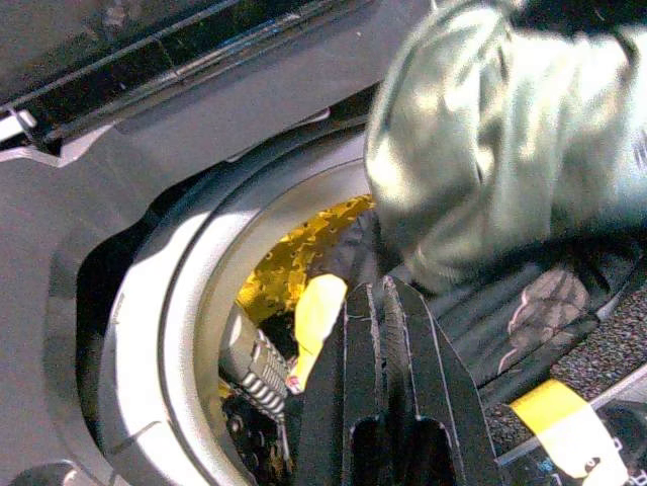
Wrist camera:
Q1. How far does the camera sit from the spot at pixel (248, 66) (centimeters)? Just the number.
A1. 27.1

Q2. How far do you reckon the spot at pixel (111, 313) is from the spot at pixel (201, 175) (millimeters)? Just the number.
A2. 136

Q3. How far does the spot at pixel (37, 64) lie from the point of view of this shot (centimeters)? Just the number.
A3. 23.6

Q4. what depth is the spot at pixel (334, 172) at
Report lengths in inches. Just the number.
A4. 16.1

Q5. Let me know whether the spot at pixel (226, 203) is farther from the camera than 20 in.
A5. nope

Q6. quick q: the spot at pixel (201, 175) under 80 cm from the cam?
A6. yep

